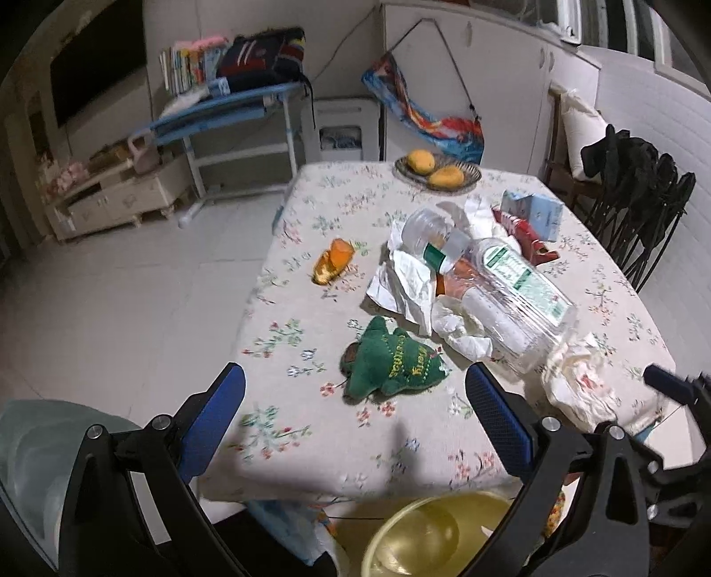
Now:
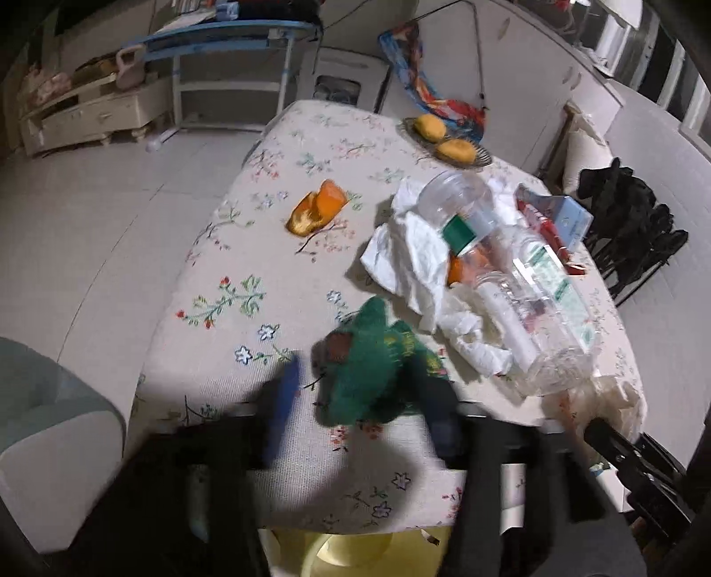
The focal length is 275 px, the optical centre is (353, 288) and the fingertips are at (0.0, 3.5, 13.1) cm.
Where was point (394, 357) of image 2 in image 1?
[390, 352]
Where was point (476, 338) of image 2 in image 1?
[462, 333]
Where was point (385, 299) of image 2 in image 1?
[389, 317]
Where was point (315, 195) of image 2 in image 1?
[328, 252]
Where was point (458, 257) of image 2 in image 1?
[441, 274]
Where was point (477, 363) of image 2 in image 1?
[464, 352]
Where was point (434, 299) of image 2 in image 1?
[422, 310]
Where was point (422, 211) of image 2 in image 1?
[408, 245]
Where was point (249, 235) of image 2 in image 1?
[286, 291]
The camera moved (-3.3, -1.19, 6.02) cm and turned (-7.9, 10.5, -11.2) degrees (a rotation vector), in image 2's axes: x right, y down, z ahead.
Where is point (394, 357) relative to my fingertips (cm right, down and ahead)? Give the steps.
Same point in image 1: (390, 352)
Lens distortion: small
Corrected for the turn = (390, 352) rotated by (7.9, -10.5, 11.2) degrees = (330, 314)
Shift in x = 330 - 394 = -64 px
Pixels from centre = 330 - 353 = -23 px
Depth = (focal length * move right - pixels from centre * move ahead) / shift = (275 * (-3.3) - (-23) * 6.02) / (-64) = (-907.5 - (-138.46)) / (-64) = -769.04 / (-64) = 12.0 cm
Right of the camera = (x - centre x) * depth / focal length = (394 - 353) * 12.0 / 275 = 1.8 cm
Down from the camera = (y - centre y) * depth / focal length = (357 - 288) * 12.0 / 275 = 3.0 cm
Offset = (right, down, depth) - fingertips = (1.8, 3.0, 12.0) - (0.0, 3.5, 13.1) = (1.8, -0.5, -1.1) cm
Between the fingers? yes
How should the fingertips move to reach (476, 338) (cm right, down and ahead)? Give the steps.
Same point in image 1: (462, 333)
Lens distortion: small
Corrected for the turn = (462, 333) rotated by (7.9, -10.5, 11.2) degrees = (400, 308)
Shift in x = 400 - 476 = -76 px
Pixels from centre = 400 - 353 = 47 px
Depth = (focal length * move right - pixels from centre * move ahead) / shift = (275 * (-3.3) - 47 * 6.02) / (-76) = (-907.5 - 282.94) / (-76) = -1190.44 / (-76) = 15.7 cm
Right of the camera ≈ 7.6 cm
Down from the camera ≈ 3.1 cm
Offset = (right, down, depth) - fingertips = (7.6, 3.1, 15.7) - (0.0, 3.5, 13.1) = (7.6, -0.4, 2.6) cm
Between the fingers? no
